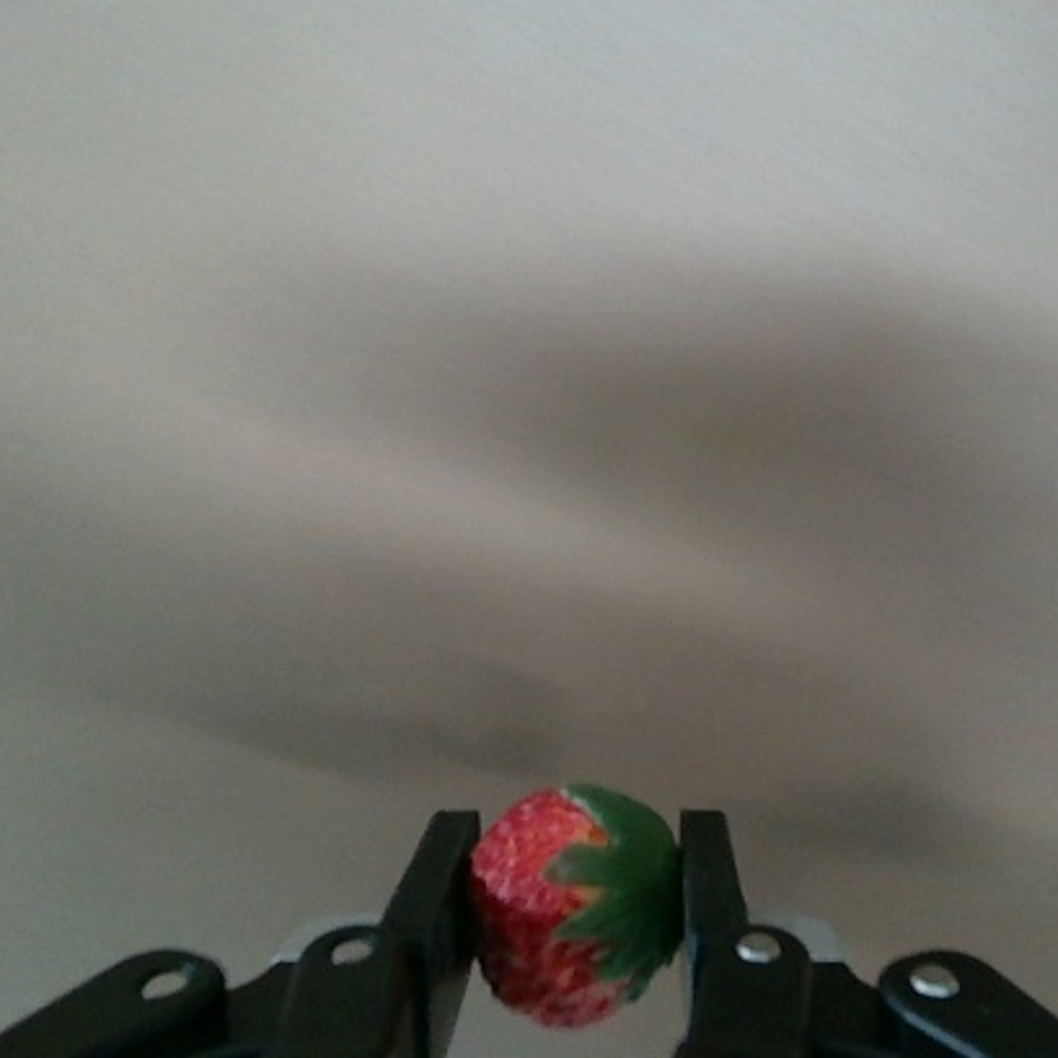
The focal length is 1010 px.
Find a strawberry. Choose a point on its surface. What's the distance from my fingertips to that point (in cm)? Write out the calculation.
Where the fingertips would meet: pixel (576, 868), depth ≈ 16.4 cm
Strawberry: pixel (554, 904), depth ≈ 12.9 cm
Ahead = object depth - fingertip depth = 12.9 - 16.4 = -3.5 cm
Right of the fingertips ≈ -0.1 cm
Down from the fingertips ≈ -0.9 cm
Total distance = √(ahead² + right² + down²) = √((-3.5)² + (-0.1)² + (-0.9)²) = 3.6 cm
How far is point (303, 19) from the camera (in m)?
0.159
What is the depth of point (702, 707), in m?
0.185
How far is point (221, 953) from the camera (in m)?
0.214
